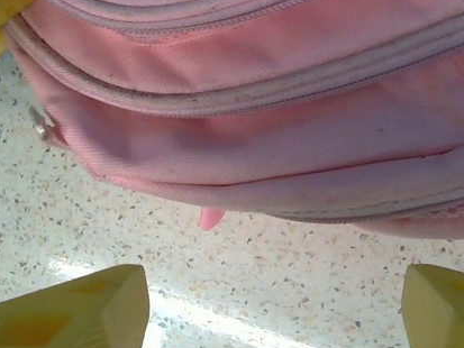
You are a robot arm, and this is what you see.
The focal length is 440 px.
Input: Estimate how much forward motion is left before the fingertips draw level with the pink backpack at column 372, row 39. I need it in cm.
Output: About 5.9 centimeters
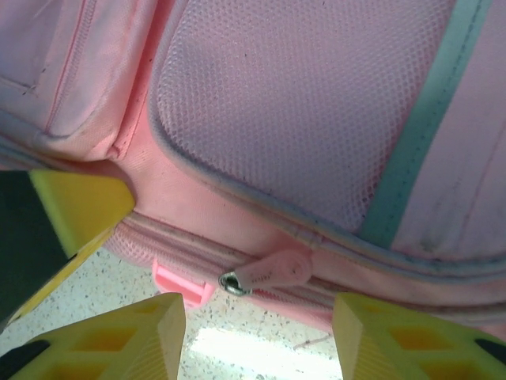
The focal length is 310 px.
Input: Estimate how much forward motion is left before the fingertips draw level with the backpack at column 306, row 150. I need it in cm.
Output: About 3.0 centimeters
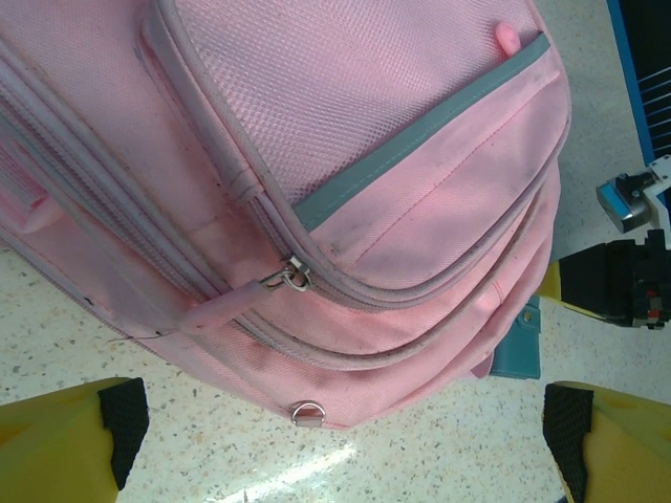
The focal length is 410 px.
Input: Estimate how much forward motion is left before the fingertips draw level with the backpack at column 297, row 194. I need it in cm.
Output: About 5.8 centimeters
